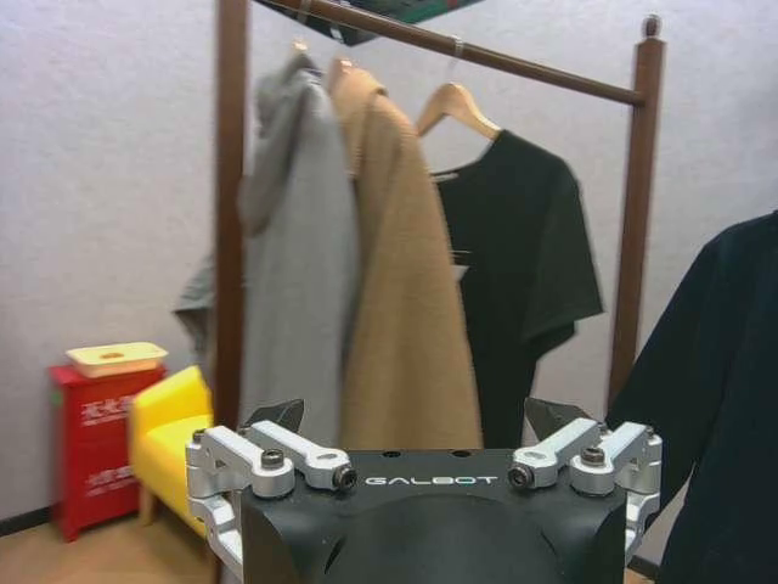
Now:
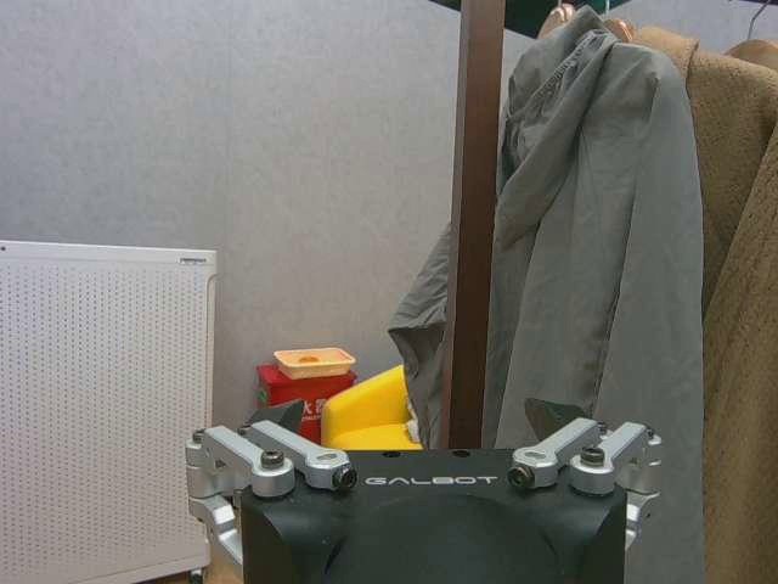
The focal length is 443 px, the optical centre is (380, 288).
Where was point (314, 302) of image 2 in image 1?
[117, 296]
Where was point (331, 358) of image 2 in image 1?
[138, 353]
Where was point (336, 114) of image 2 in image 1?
[136, 98]
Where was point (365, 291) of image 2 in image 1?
[176, 283]
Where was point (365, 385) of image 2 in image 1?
[178, 377]
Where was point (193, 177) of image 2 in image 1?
out of view
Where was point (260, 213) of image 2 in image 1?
[44, 199]
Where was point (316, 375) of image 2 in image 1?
[121, 371]
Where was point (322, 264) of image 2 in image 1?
[126, 256]
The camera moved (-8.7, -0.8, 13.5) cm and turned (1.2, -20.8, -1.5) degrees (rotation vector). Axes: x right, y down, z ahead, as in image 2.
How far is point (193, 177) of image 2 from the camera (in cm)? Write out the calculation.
In image 1: out of view, so can't triangulate
Estimated depth ≈ 162.1 cm
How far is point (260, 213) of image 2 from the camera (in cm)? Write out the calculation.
In image 1: (44, 199)
Lens distortion: small
Without the rotation = (44, 199) rotated by (-1.2, 20.8, 1.5) degrees = (252, 217)
Parallax in x = 252 - 260 = -8 px, too small to triangulate
Estimated depth ≈ 177.1 cm
